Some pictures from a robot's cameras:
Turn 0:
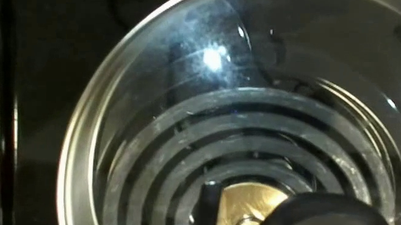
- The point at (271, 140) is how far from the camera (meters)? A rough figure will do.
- 0.21 meters
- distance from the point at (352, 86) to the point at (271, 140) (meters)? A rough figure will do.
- 0.05 meters
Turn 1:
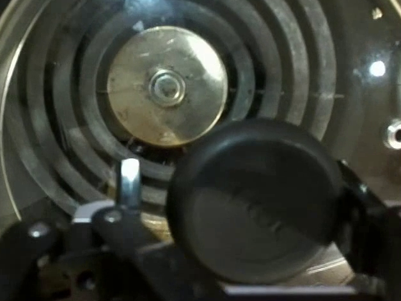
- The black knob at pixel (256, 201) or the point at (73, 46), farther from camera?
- the point at (73, 46)
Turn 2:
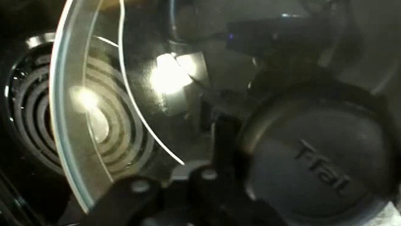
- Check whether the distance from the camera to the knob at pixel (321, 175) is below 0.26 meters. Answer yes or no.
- yes
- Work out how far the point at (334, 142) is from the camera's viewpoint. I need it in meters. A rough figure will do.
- 0.14 meters
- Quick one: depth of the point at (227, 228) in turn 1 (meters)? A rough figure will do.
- 0.15 meters
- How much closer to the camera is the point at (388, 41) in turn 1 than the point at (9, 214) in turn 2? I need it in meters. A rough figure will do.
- 0.31 meters
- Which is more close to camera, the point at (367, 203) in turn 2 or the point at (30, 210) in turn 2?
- the point at (367, 203) in turn 2
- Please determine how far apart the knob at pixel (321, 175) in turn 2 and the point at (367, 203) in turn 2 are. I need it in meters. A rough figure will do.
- 0.02 meters
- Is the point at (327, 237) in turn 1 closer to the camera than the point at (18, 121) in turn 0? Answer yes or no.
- yes
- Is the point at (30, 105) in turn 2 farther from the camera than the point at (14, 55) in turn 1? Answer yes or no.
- yes
